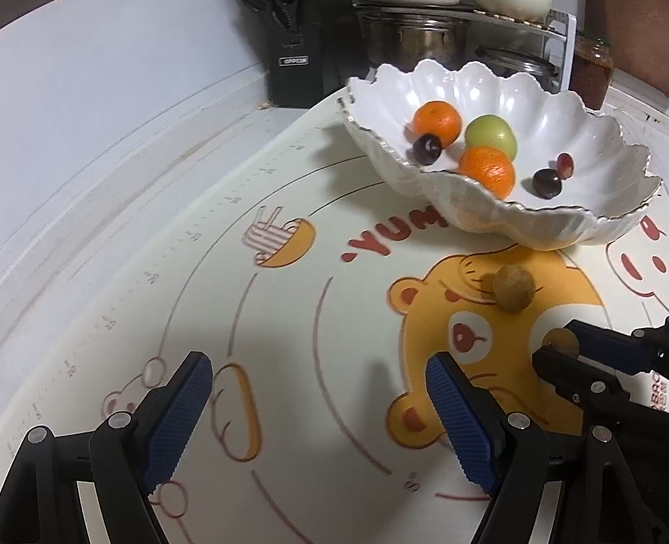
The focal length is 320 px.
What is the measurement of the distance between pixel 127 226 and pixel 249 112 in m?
0.245

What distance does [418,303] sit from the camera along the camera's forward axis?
0.186m

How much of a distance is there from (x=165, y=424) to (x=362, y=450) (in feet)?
0.315

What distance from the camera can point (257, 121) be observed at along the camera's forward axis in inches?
15.14

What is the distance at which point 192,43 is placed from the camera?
29.3cm

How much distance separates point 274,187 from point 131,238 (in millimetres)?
142

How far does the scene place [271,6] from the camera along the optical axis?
0.928 feet

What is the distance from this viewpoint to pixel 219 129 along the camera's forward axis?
373 millimetres

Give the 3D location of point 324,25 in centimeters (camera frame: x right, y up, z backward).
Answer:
(-0.8, 30.4, -31.3)

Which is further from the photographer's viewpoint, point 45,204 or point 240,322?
point 45,204

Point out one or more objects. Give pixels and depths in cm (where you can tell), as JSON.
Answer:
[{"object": "smaller red grape", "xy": [564, 164], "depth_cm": 23.5}, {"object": "jar", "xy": [591, 71]}, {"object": "white scalloped bowl", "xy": [584, 132]}, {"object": "rack carrying steel pots", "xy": [411, 39], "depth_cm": 42.9}, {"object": "black knife block", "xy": [307, 39], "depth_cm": 32.5}, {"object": "desk", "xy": [288, 341], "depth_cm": 17.7}]

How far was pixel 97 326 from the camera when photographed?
0.631 ft

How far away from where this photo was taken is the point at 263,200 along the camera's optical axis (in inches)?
10.42

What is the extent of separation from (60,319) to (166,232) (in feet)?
0.416

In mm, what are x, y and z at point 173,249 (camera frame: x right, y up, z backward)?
(-130, 18, -237)

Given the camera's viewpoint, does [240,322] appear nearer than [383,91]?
Yes

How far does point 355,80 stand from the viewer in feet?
0.852

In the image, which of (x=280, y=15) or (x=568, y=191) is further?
(x=280, y=15)
